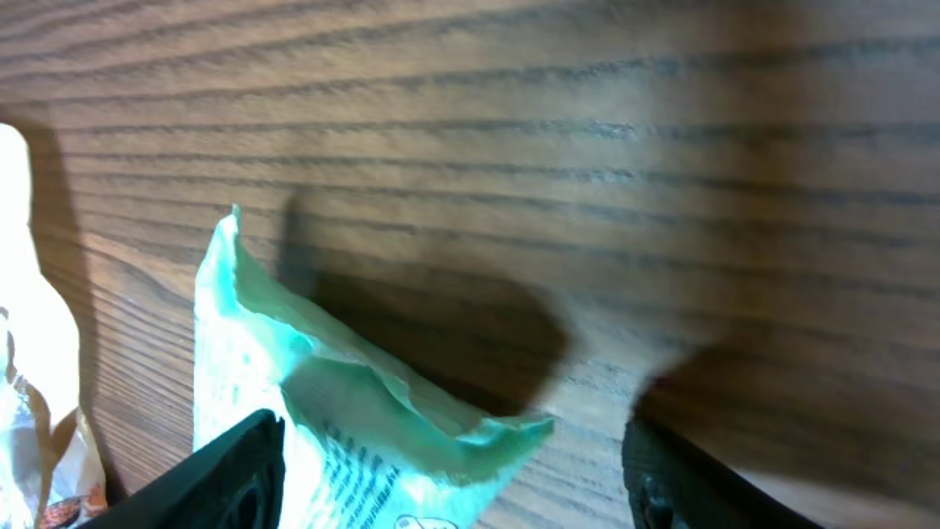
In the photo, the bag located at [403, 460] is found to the left of the gripper.
